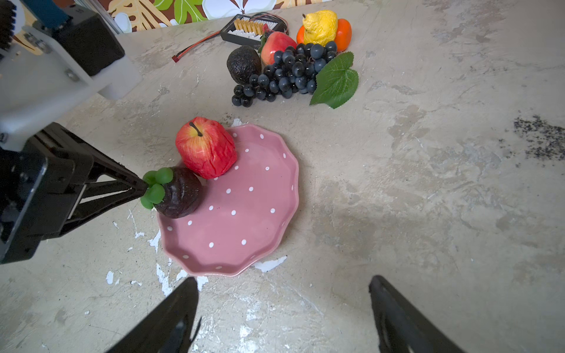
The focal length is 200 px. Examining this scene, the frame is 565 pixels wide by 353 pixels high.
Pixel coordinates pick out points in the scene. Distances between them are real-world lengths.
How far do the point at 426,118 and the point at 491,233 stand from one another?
14.2 cm

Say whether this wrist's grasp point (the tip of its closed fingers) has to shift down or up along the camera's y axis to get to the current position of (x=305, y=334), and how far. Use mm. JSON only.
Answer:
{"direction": "down", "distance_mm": 94}

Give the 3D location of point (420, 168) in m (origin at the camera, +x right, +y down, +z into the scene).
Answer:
(0.167, -0.009, 0.236)

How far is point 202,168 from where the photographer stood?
0.795 feet

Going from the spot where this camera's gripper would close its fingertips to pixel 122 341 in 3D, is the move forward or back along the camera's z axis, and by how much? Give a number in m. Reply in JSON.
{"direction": "back", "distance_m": 0.034}

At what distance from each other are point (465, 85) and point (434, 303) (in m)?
0.26

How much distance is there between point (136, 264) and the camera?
27.0cm

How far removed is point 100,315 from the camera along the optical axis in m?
0.25

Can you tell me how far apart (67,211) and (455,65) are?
46.6 cm

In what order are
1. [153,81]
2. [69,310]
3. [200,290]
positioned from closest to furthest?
1. [200,290]
2. [69,310]
3. [153,81]

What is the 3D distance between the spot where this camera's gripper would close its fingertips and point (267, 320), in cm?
14.3

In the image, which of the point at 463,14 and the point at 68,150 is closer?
the point at 68,150

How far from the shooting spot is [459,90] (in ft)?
0.88

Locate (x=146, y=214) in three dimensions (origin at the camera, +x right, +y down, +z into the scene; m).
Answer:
(-0.205, 0.054, 0.301)

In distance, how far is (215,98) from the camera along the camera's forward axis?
38.0 cm

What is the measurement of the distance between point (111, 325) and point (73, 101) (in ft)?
0.83

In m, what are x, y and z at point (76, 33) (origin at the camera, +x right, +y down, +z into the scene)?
(-0.124, -0.081, 0.121)

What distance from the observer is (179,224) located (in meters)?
0.27

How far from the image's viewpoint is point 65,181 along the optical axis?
0.12 metres

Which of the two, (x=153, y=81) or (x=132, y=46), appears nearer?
(x=153, y=81)

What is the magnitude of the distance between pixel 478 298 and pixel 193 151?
312 mm

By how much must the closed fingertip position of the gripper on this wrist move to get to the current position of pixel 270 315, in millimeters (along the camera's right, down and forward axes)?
(-12, 85, 113)

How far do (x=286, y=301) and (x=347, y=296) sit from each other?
0.207 ft

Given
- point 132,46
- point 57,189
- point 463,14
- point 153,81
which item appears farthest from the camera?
point 132,46

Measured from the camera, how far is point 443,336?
2.43 inches

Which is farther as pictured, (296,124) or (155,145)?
(155,145)

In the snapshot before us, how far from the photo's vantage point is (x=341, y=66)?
0.888 ft
